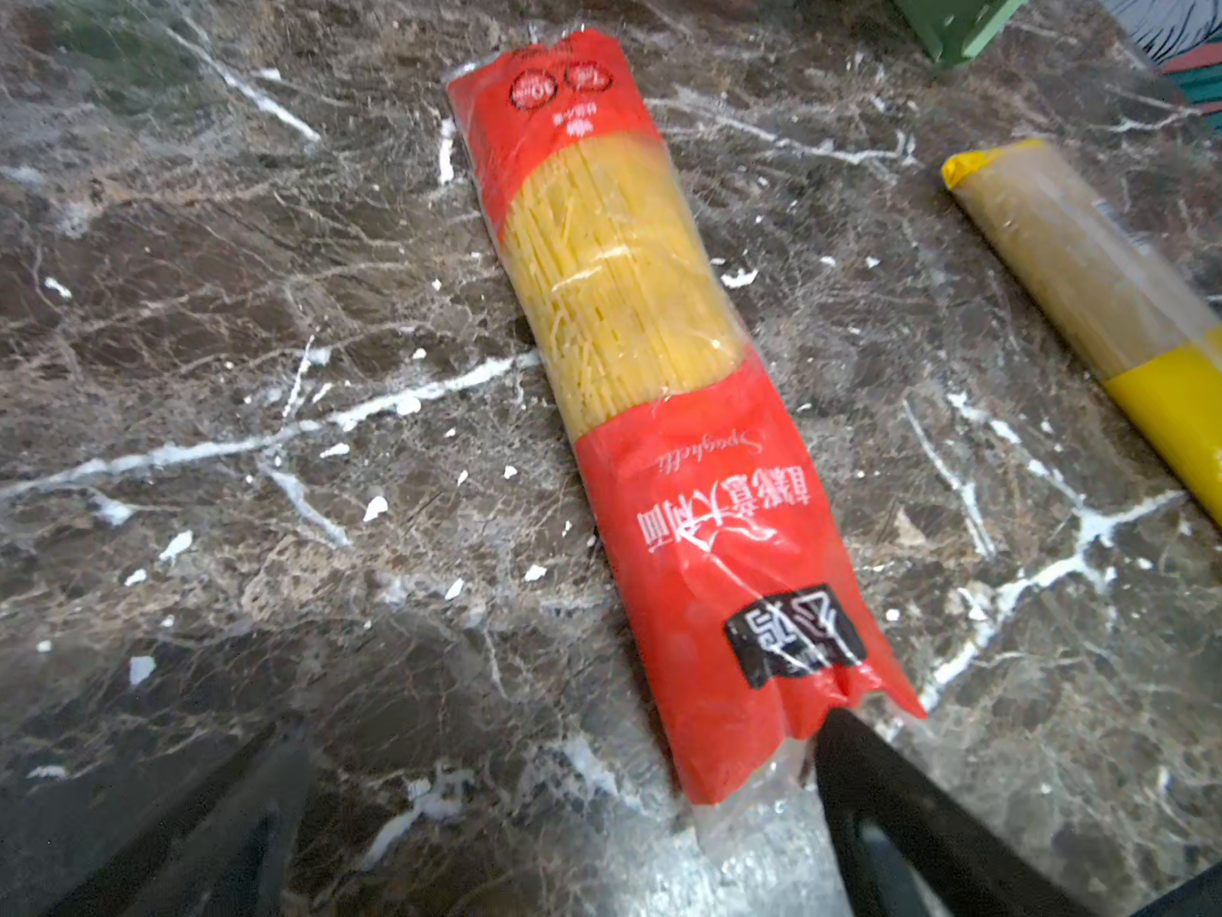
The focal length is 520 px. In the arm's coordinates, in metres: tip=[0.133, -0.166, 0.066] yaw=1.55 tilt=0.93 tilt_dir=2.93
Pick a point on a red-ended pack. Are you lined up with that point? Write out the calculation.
Red-ended pack: pixel (759, 638)
Where the gripper would land, going straight down: (501, 726)
Offset right in the image ≈ 0.066 m
Offset up in the image ≈ 0.020 m
Image right, in the arm's axes = (cos(yaw), sin(yaw)) = (cos(1.55), sin(1.55)) = (0.021, 1.000)
Image up, in the arm's axes = (-sin(yaw), cos(yaw)) = (-1.000, 0.021)
Move = offset right × image right + offset up × image up = 0.066 × (0.021, 1.000) + 0.020 × (-1.000, 0.021) = (-0.019, 0.066) m
Goal = tip + move = (0.133, -0.166) + (-0.019, 0.066) = (0.114, -0.100) m
Length of the move = √((-0.019)² + 0.066²) = 0.069 m
Lined up (within 0.02 m)? 0.069 ≥ 0.02, so no
